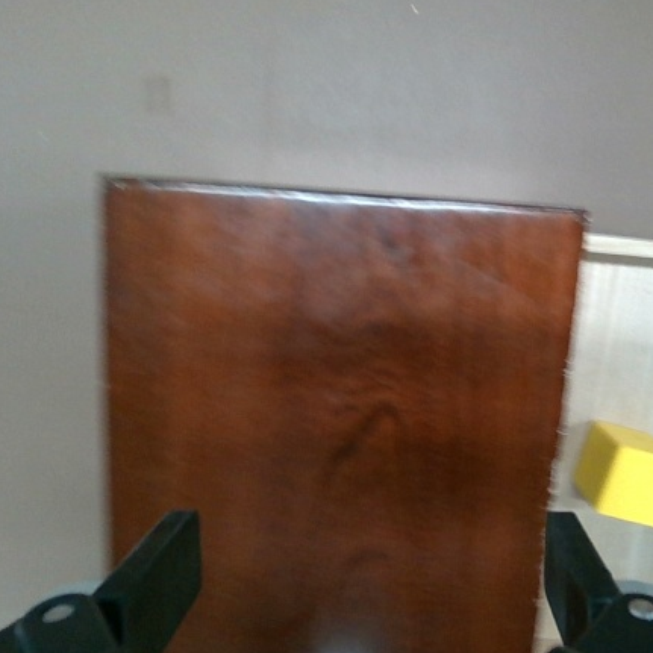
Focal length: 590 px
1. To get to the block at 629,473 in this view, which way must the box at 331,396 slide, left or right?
right
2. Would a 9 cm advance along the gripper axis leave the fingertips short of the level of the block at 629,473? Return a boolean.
True
